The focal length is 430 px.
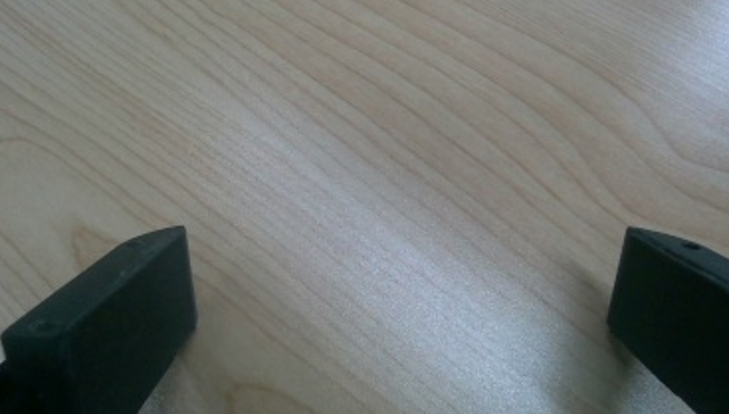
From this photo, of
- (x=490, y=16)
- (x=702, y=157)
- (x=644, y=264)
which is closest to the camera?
(x=644, y=264)

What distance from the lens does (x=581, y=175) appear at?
0.115 meters

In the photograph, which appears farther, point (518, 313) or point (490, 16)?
point (490, 16)

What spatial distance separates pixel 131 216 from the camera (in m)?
0.108

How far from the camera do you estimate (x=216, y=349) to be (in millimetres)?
93

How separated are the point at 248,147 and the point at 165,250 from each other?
0.165ft

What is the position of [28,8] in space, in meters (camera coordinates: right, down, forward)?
(-0.113, -0.067, 0.145)

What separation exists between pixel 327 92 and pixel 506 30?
6.2cm

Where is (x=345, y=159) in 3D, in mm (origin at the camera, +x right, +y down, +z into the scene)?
(-5, -13, 117)

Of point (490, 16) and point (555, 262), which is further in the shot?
point (490, 16)

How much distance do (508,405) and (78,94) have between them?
0.143 metres

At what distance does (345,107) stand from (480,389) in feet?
0.267

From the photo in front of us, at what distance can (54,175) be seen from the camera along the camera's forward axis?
11.4 cm

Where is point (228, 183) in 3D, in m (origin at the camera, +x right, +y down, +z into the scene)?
(-0.036, -0.006, 0.113)

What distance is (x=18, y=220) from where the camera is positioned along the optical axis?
0.108m

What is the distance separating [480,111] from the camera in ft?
0.409

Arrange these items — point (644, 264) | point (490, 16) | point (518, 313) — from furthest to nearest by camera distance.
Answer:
point (490, 16), point (518, 313), point (644, 264)

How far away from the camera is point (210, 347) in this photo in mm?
93

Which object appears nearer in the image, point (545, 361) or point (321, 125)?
point (545, 361)

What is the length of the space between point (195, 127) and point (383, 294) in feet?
0.233

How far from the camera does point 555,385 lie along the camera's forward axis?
9.0cm

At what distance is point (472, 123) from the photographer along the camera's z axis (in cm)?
12.2

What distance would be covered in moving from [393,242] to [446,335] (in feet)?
0.082
